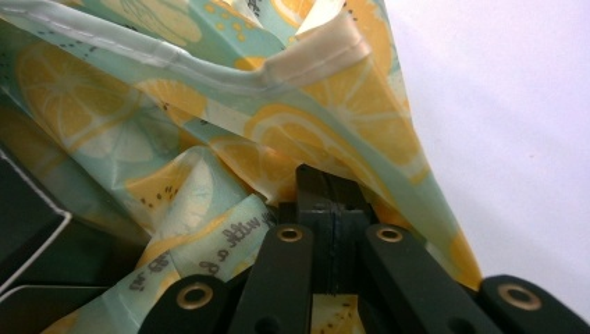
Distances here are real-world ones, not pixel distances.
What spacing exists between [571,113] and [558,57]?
0.035m

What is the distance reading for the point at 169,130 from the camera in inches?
3.60

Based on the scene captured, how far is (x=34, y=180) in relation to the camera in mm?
61

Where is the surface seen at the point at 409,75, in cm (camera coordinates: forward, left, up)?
(14.4, -5.5, 4.3)

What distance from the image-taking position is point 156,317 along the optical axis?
2.01 inches

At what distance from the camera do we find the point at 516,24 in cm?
16.5

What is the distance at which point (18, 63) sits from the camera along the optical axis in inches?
4.35

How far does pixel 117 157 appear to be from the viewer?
10.2 cm

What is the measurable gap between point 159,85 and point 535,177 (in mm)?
150

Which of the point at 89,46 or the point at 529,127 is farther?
the point at 529,127

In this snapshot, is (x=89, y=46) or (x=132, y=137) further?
(x=132, y=137)

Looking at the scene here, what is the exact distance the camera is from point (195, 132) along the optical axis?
0.090 meters

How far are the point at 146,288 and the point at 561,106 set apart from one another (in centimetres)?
19.0

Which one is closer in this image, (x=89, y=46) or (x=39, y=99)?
(x=89, y=46)

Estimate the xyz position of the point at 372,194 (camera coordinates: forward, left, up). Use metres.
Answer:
(0.088, -0.023, -0.008)

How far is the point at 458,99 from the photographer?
14.1cm

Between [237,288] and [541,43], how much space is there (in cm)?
19.7
